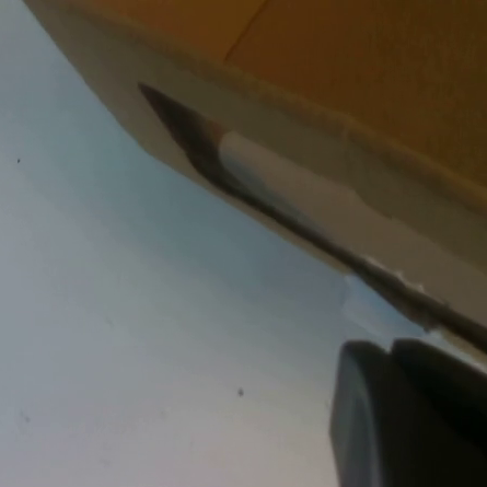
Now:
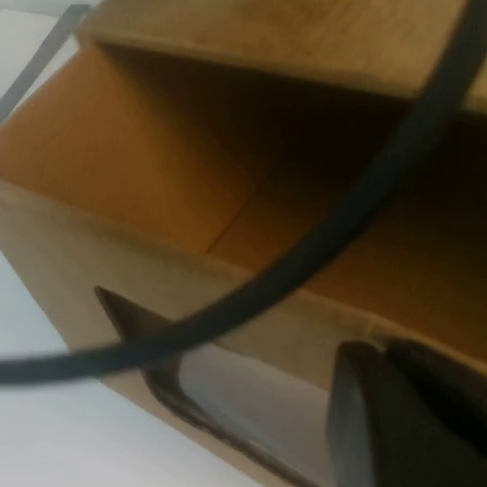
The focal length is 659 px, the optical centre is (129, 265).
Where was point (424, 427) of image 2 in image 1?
on the gripper
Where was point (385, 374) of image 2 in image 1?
on the gripper
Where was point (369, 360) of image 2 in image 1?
on the gripper
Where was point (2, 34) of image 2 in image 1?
out of view
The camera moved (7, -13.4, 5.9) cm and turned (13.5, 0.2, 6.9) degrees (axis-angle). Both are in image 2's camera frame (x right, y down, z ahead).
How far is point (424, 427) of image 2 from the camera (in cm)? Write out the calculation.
In image 1: it moves with the camera, so can't triangulate
Depth ≈ 7.2 cm
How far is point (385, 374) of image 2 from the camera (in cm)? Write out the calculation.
In image 1: it moves with the camera, so can't triangulate
Depth ≈ 9.2 cm
